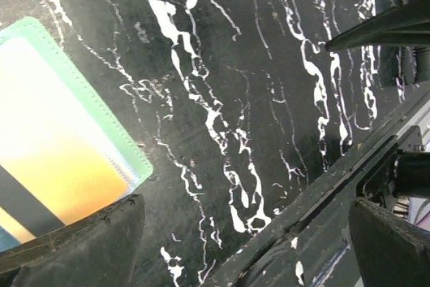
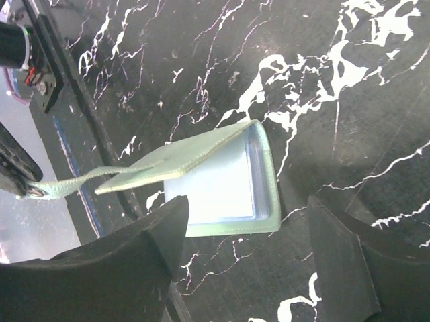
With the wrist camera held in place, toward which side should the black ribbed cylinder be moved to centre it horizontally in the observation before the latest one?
Left
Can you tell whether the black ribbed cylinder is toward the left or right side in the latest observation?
Left
